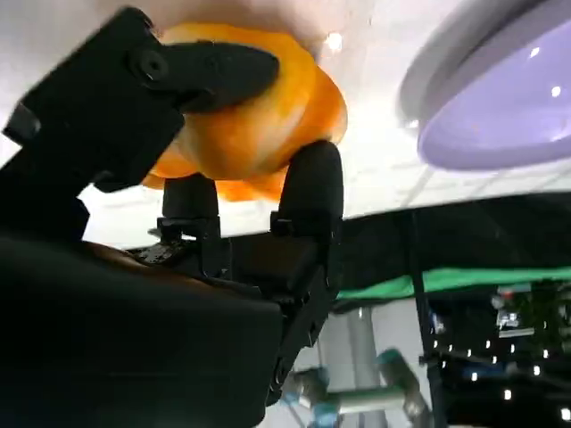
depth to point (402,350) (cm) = 139.0
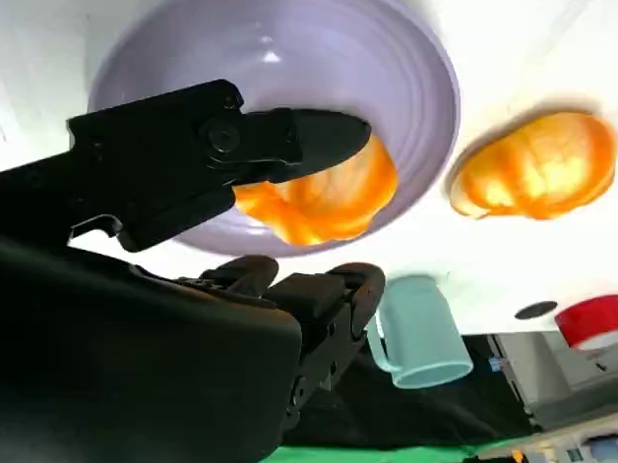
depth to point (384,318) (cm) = 39.0
